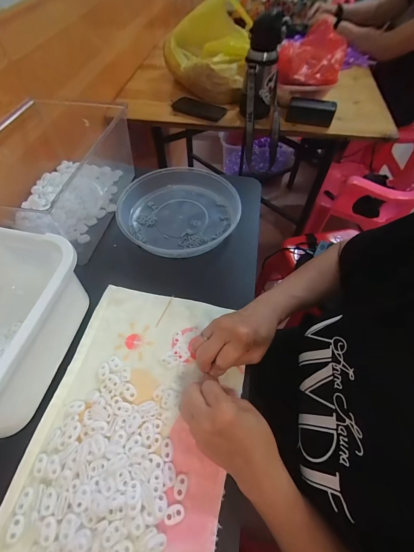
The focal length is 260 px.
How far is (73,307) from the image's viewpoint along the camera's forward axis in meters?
0.385

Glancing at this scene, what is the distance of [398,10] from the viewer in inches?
45.61

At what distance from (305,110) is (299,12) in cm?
166.7

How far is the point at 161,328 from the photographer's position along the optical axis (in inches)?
15.50

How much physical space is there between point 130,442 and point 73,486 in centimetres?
6.9

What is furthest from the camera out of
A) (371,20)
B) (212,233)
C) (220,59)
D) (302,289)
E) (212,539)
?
(371,20)

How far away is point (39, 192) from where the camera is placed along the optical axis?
20.94 inches

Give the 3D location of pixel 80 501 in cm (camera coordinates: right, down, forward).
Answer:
(-13.3, 23.6, 27.0)

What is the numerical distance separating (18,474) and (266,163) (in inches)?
73.12

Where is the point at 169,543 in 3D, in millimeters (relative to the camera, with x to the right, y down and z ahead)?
(-38, 271, 261)

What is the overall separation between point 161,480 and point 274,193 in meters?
1.801

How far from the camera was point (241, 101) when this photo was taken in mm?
850

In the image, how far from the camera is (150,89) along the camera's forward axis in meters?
0.967

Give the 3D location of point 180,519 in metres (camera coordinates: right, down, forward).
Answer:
(-0.028, 0.256, 0.271)

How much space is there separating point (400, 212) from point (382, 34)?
2.308 ft

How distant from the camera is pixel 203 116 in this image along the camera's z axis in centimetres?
80.1

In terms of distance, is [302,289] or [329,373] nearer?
[329,373]

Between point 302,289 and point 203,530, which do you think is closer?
point 203,530

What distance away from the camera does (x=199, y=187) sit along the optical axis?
1.897 feet

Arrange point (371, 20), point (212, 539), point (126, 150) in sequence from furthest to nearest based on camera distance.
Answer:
1. point (371, 20)
2. point (126, 150)
3. point (212, 539)

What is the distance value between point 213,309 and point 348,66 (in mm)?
1201

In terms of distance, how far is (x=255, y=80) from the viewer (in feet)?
2.281

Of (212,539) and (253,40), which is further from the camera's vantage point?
(253,40)
